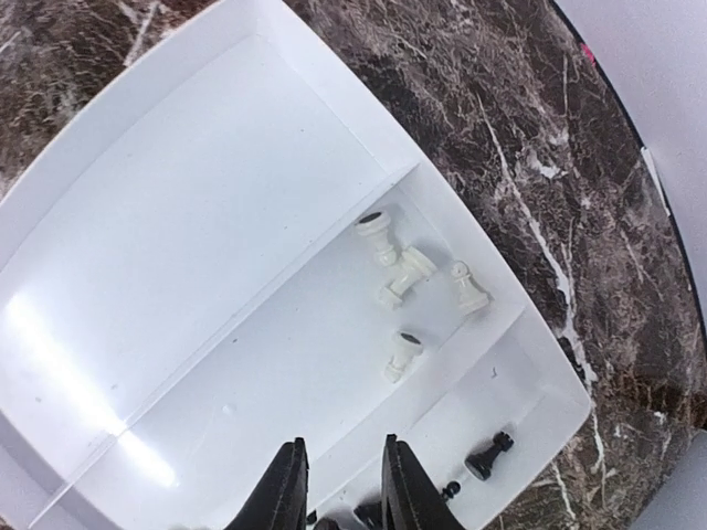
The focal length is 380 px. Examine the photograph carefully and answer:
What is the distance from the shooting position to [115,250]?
148 mm

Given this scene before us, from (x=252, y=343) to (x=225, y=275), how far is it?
0.106 feet

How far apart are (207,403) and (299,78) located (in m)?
0.156

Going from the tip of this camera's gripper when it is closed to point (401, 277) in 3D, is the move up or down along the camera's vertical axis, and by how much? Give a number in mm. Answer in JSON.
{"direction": "up", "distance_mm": 46}

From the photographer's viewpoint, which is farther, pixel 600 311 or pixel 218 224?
pixel 600 311

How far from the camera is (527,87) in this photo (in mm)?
189

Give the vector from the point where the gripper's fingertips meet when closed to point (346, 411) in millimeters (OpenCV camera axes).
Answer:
(1, 18, 79)

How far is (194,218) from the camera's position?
0.155 meters

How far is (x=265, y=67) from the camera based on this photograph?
0.157 metres

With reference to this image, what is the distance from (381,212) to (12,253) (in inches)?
7.14

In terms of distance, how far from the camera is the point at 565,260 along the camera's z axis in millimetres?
198

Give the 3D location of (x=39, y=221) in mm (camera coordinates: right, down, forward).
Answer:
(-143, -21, 138)

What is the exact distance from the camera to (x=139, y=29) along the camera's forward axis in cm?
14.6

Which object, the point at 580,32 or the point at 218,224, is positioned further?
the point at 580,32

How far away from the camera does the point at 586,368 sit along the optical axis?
0.207 metres

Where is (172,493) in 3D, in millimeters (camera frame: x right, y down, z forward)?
(-87, 116, 156)

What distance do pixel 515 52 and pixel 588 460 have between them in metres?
0.286

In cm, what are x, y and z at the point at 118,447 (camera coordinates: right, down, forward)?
(-11.1, 9.0, 15.0)

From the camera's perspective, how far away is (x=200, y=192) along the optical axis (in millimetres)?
155

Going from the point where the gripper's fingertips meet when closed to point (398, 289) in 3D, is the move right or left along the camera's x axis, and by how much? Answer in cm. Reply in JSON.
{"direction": "right", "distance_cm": 2.5}

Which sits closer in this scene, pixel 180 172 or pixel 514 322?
pixel 180 172

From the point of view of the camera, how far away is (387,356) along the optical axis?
17.5 centimetres

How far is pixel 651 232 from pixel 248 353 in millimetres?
285

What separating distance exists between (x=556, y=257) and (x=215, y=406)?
19.9 centimetres

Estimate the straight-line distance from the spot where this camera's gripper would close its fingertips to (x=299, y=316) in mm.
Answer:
80
